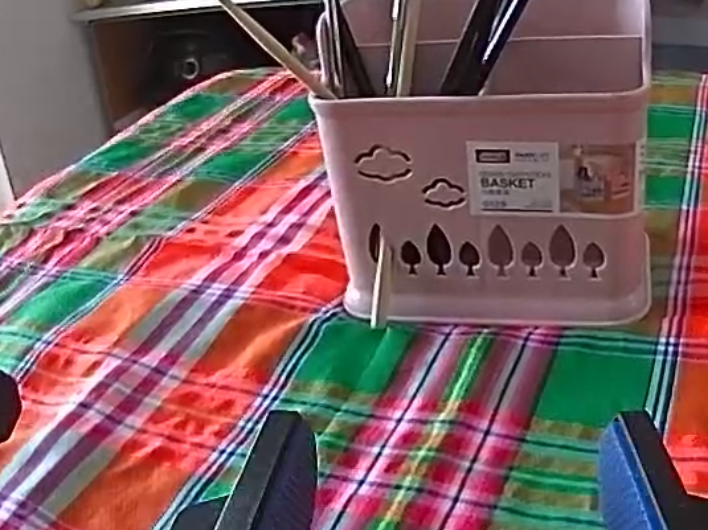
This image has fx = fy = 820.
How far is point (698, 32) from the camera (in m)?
1.504
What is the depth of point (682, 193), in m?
0.472
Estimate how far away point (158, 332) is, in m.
0.385
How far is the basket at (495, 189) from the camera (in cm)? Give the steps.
Physical size ~ 13.9 cm
Edge pixels: (323, 152), (642, 152)
Size in the image = 642 - 323 = 319 px
Depth = focal length * physical size / size in the image = 820 * 13.9 / 319 = 35.7 cm
